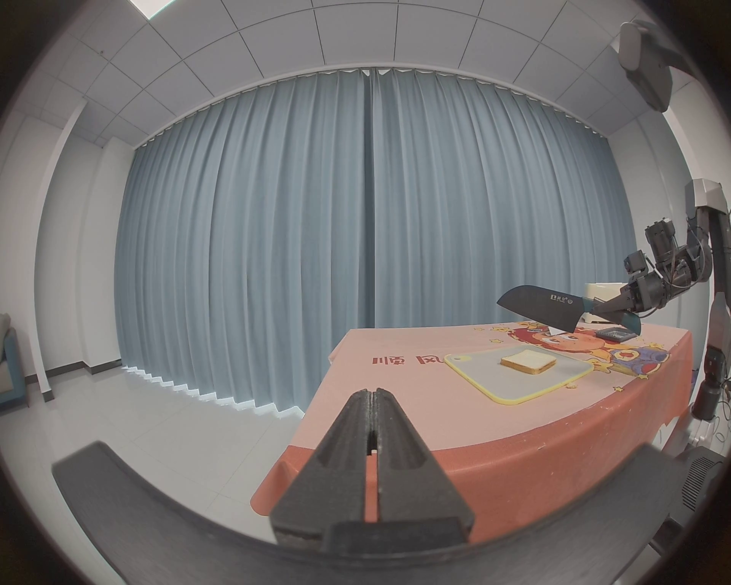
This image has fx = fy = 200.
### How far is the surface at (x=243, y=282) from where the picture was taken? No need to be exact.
121 centimetres

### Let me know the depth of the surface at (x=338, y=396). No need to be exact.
25 centimetres

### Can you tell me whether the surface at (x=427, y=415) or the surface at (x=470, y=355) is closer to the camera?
the surface at (x=427, y=415)

